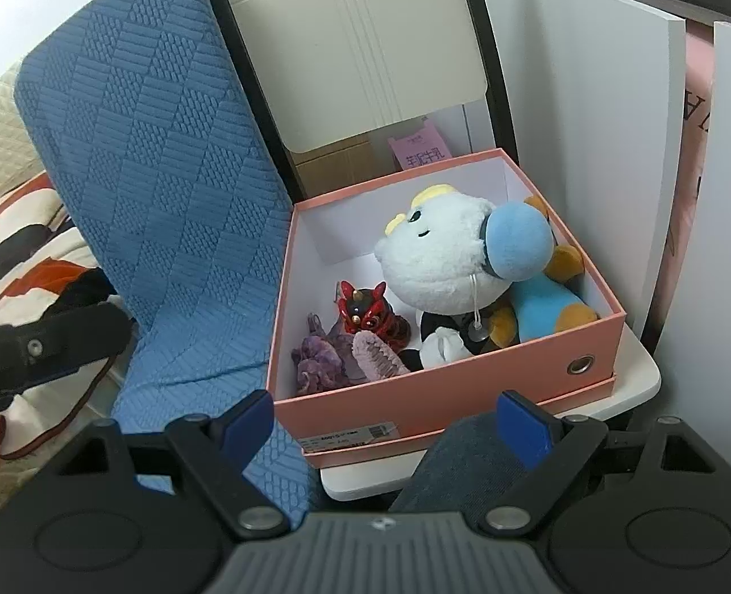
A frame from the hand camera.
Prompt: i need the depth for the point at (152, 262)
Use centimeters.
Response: About 59.9 centimeters.

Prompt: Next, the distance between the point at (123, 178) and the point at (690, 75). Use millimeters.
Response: About 689 millimeters.

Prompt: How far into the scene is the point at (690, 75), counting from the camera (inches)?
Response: About 9.8 inches.

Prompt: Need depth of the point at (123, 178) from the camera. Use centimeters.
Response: About 50.8 centimeters.

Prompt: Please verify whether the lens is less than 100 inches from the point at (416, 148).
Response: Yes.

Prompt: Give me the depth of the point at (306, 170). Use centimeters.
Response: About 84.8 centimeters.

